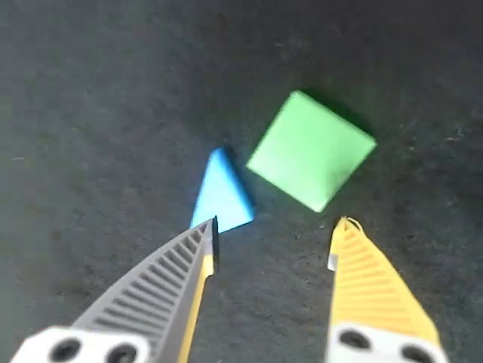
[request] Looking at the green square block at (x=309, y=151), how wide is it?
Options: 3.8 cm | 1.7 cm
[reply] 3.8 cm
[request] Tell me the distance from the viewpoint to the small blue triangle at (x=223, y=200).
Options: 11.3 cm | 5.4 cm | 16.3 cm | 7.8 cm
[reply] 16.3 cm
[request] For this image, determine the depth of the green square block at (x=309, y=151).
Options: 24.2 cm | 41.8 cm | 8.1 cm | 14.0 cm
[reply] 14.0 cm
